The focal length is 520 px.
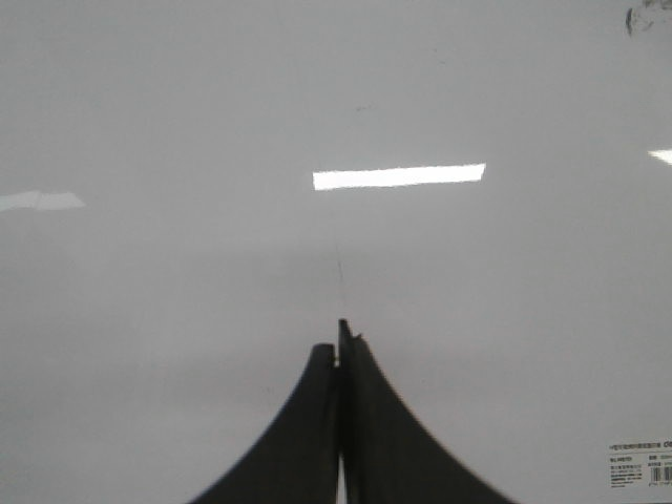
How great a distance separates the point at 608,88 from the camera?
0.301m

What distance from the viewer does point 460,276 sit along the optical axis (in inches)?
11.65

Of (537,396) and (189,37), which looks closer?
(537,396)

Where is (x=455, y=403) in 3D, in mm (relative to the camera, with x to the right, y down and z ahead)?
(70, 94, 297)

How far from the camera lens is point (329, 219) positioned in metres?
0.304

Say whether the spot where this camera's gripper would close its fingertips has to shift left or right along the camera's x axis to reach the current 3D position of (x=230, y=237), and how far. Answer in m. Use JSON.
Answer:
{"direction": "left", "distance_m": 0.064}

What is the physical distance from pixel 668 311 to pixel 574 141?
10.8 cm

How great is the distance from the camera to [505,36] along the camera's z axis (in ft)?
0.999

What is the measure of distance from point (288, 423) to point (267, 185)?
0.783 ft

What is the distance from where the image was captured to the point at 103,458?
1.045 ft

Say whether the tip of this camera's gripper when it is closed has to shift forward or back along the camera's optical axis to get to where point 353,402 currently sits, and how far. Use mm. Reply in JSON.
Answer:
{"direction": "back", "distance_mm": 29}

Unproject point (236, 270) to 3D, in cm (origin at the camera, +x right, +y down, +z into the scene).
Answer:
(-5.7, 1.8, 30.8)

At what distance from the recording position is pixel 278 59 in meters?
0.312

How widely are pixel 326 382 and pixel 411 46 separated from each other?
26.0 centimetres

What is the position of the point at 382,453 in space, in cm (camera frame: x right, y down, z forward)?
(0.7, 3.0, 7.2)

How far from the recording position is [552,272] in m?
0.294

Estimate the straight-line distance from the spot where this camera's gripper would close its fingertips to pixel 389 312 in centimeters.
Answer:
18.4

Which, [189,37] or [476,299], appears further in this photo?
[189,37]

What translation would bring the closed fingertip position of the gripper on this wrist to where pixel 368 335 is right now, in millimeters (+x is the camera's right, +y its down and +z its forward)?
(17, 23, 182)

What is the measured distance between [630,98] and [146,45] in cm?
28.9

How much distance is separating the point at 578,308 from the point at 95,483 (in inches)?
12.01

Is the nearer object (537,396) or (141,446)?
(537,396)

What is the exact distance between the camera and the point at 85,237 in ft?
1.053

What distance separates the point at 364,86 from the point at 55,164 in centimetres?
19.8

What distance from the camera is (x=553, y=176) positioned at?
0.979 ft
